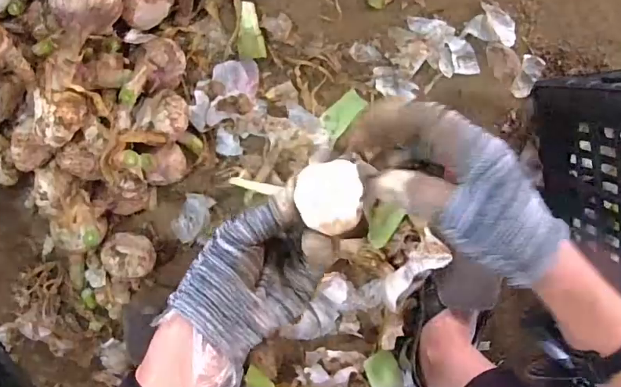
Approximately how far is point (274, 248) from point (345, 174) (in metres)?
0.082

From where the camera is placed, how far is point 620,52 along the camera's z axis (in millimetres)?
496

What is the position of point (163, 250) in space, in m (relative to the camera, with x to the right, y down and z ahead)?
(-0.153, 0.059, 0.484)

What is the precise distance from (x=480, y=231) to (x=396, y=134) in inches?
3.18

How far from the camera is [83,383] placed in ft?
1.684

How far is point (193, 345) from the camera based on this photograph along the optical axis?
11.06 inches

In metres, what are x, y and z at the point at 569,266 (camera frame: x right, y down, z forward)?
(0.156, 0.042, 0.258)

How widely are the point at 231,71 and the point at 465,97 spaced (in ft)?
0.800

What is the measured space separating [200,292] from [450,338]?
0.911 feet

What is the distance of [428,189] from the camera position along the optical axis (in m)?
0.268

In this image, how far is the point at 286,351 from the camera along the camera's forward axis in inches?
20.66

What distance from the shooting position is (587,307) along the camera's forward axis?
0.259 m

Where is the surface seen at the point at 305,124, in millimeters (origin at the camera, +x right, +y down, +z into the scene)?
(-5, -68, 469)

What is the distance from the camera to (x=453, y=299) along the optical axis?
1.560 ft

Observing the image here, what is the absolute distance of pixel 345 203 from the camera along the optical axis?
0.913 feet

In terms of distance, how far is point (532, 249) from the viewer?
10.23 inches
